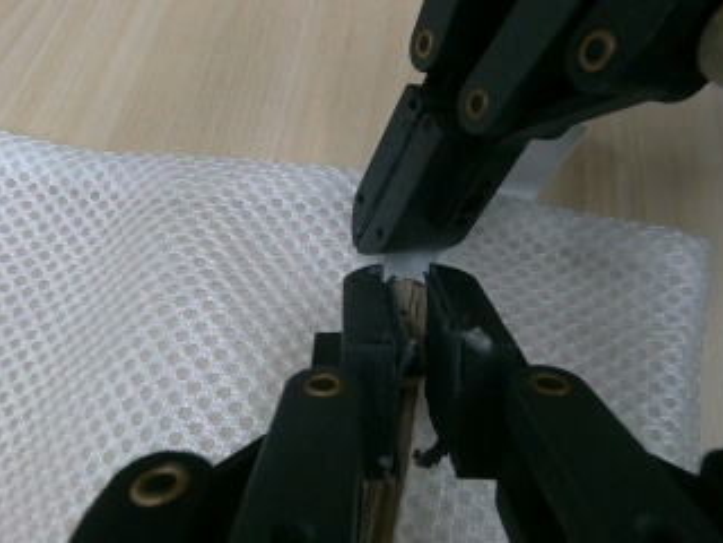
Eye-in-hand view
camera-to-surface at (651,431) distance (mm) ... 105
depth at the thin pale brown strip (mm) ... 100
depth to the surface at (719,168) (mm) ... 141
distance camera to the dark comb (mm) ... not in this picture
